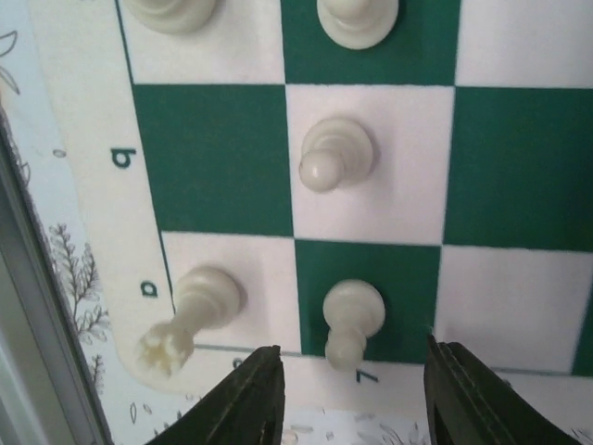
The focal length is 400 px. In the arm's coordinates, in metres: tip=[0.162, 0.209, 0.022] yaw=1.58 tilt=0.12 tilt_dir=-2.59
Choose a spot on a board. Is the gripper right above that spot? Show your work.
Board: pixel (538, 224)
Going straight down, the gripper lands at: (361, 367)
Offset right in the image ≈ 0.041 m
Offset up in the image ≈ 0.033 m
Image right, in the arm's axes = (cos(yaw), sin(yaw)) = (cos(1.58), sin(1.58)) = (-0.009, 1.000)
Image up, in the arm's axes = (-sin(yaw), cos(yaw)) = (-1.000, -0.009)
Move = offset right · image right + offset up · image up = 0.041 · (-0.009, 1.000) + 0.033 · (-1.000, -0.009) = (-0.033, 0.041) m
New position = tip + move = (0.162, 0.209) + (-0.033, 0.041) = (0.129, 0.250) m
Distance to move = √((-0.033)² + 0.041²) = 0.053 m
Lined up (within 0.02 m)? 0.053 ≥ 0.02, so no
